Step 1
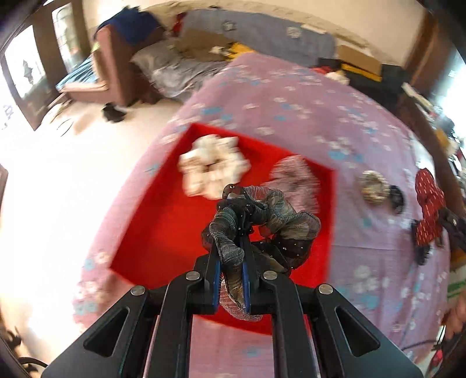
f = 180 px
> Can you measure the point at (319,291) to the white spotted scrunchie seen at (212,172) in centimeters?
Between the point at (319,291) and the white spotted scrunchie seen at (212,172), the distance is 18.5 cm.
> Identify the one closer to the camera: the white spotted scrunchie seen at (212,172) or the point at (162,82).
Between the white spotted scrunchie seen at (212,172) and the point at (162,82), the one more in the foreground is the white spotted scrunchie seen at (212,172).
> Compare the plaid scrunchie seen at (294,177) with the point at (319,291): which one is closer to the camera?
Looking at the plaid scrunchie seen at (294,177) and the point at (319,291), what sits nearer the lens is the point at (319,291).
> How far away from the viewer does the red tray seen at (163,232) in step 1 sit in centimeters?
The depth at the red tray seen at (163,232) in step 1 is 20.8 cm.
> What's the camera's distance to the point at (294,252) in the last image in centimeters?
From the lens, the point at (294,252) in the last image is about 13.5 cm away.
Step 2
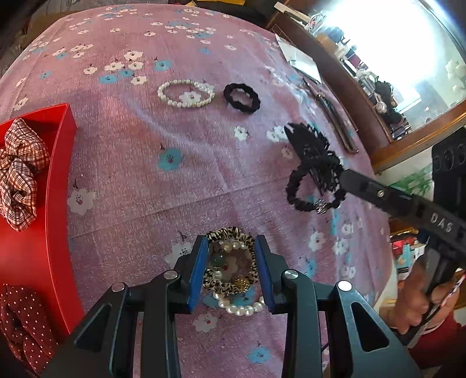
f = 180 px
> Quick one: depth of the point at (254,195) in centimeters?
The point at (254,195) appears at a camera distance of 18.1 cm.
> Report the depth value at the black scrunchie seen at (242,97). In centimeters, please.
Measured from the camera, the black scrunchie seen at (242,97) is 22.7 cm away.
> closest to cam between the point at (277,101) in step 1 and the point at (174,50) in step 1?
Of the point at (277,101) in step 1 and the point at (174,50) in step 1, the camera is closer to the point at (277,101) in step 1.
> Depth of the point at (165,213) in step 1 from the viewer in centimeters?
Relative to the camera, the point at (165,213) in step 1 sits at a depth of 21.9 cm.
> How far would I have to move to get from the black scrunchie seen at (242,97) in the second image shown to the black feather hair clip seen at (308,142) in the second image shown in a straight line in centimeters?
Between the black scrunchie seen at (242,97) in the second image shown and the black feather hair clip seen at (308,142) in the second image shown, the distance is 11.1 cm.
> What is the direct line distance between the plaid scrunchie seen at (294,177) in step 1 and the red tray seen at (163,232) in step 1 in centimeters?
The red tray seen at (163,232) in step 1 lies at a distance from the plaid scrunchie seen at (294,177) in step 1 of about 18.4 cm.
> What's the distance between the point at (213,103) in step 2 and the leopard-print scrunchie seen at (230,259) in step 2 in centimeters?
The actual distance between the point at (213,103) in step 2 and the leopard-print scrunchie seen at (230,259) in step 2 is close to 17.8 cm.
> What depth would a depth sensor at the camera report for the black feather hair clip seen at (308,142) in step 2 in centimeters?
The depth of the black feather hair clip seen at (308,142) in step 2 is 21.3 cm.
